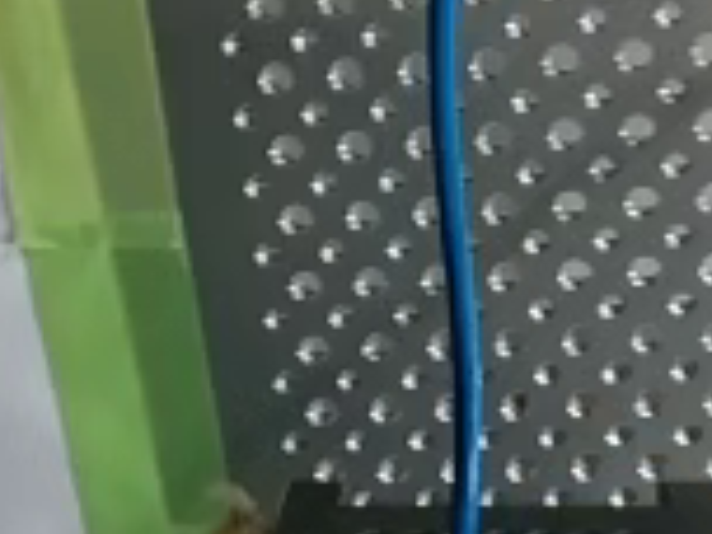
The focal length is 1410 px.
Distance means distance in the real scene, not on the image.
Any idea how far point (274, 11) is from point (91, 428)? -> About 143mm
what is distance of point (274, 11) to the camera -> About 400mm
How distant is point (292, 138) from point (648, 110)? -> About 100mm
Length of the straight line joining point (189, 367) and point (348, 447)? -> About 54mm
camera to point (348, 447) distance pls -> About 430mm
